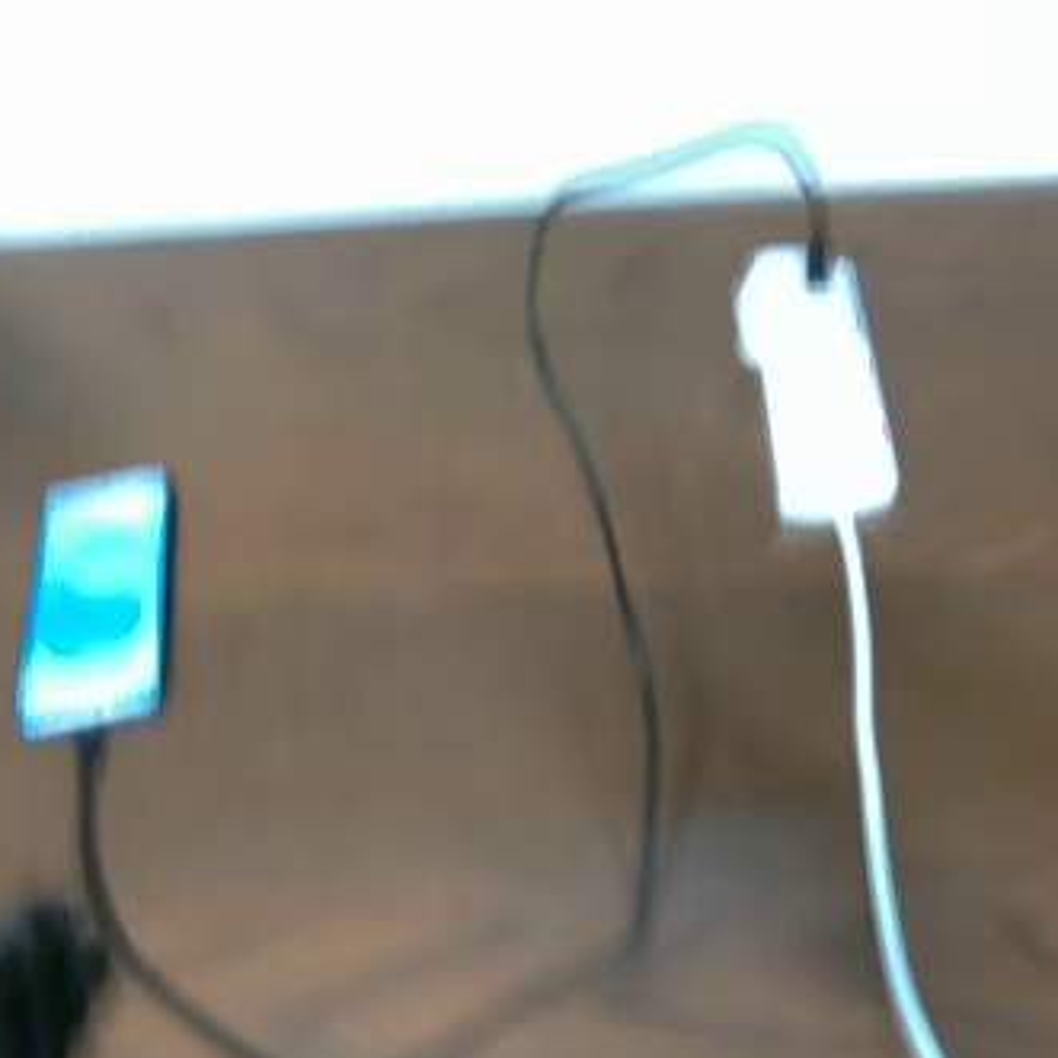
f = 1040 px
measured distance the white adapter located at (807, 346) to the phone located at (103, 557)	422 mm
the white adapter width across	66 mm
estimated depth of the phone	583 mm
